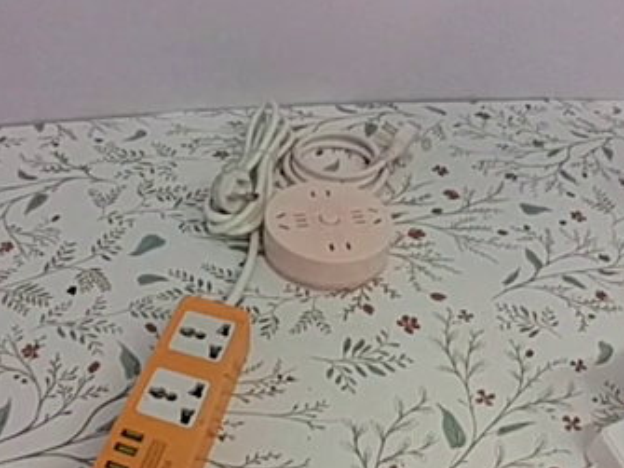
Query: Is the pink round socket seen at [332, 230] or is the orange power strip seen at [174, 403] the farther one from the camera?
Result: the pink round socket
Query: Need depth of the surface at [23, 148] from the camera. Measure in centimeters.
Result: ~57.5 cm
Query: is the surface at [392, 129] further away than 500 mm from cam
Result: yep
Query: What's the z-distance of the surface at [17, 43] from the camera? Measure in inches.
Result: ~22.0 in
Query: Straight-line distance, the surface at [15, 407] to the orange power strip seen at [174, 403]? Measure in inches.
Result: ~4.3 in
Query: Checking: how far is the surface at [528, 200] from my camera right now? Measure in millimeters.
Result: ~583 mm
